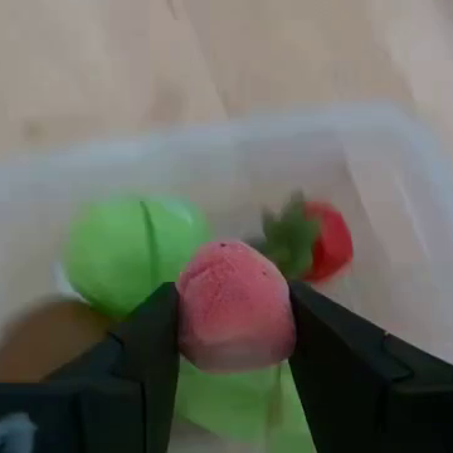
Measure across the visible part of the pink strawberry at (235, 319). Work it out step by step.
True size: about 3.0 cm
Opposite edges: (230, 242), (239, 370)
Size in the image = sqrt((239 - 230)^2 + (370 - 242)^2) = 128 px
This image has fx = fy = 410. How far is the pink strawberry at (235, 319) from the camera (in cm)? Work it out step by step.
Depth = focal length * true size / size in the image = 410 * 3.0 / 128 = 9.6 cm
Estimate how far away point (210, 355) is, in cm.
9.2
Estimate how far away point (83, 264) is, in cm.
13.2
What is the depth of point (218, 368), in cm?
9.4
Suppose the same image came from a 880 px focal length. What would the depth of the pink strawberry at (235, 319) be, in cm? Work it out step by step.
Depth = focal length * true size / size in the image = 880 * 3.0 / 128 = 20.6 cm
